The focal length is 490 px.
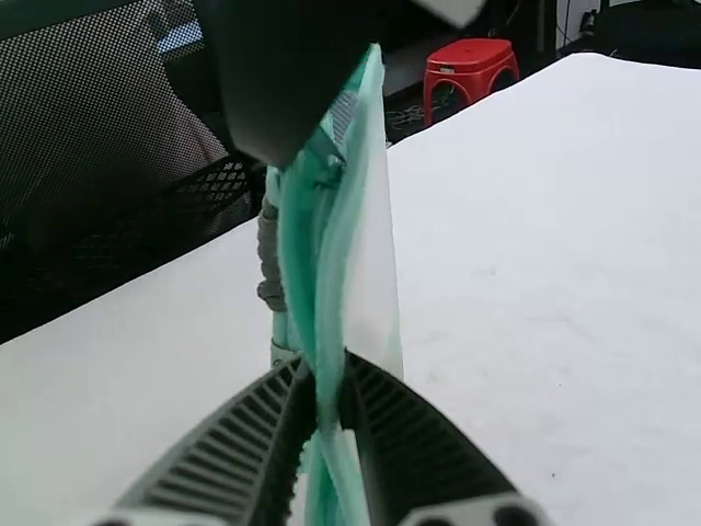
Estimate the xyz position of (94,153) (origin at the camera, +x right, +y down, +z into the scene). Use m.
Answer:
(-0.348, -0.150, 0.678)

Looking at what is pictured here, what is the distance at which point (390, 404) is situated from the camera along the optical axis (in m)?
0.109

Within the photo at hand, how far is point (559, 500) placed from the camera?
0.767ft

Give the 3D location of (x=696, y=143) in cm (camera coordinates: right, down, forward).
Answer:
(31.2, -10.9, 44.7)

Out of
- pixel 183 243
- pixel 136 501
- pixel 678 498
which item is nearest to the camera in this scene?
pixel 136 501

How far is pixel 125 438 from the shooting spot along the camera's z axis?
318mm

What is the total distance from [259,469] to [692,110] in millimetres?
574

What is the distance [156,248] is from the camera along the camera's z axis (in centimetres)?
75.3

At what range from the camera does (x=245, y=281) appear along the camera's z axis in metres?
0.423

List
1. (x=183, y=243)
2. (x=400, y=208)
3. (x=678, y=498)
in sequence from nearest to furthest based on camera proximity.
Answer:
1. (x=678, y=498)
2. (x=400, y=208)
3. (x=183, y=243)

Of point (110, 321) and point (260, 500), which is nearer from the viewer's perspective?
point (260, 500)

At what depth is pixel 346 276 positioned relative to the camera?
126 mm

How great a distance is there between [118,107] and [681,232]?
25.67 inches

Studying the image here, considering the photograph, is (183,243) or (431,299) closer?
(431,299)

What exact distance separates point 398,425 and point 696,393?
23.8 cm

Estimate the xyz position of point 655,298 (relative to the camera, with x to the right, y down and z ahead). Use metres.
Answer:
(0.196, 0.022, 0.319)

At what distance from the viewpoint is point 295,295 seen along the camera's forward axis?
123mm

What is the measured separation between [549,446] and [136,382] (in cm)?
27.4

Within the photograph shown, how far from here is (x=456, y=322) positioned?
1.112 feet

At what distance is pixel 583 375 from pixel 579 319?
0.147 ft

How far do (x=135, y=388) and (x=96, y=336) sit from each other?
0.082 metres

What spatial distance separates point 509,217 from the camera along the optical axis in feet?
1.382

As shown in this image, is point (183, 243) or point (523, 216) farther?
point (183, 243)
